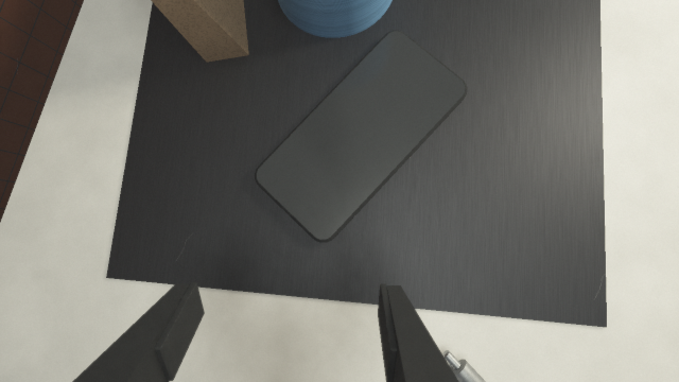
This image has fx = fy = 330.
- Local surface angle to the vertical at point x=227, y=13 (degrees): 10
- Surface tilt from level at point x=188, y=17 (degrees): 90
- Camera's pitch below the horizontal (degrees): 81
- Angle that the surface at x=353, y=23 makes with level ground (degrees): 89
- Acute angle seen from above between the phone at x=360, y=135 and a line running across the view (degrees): 47
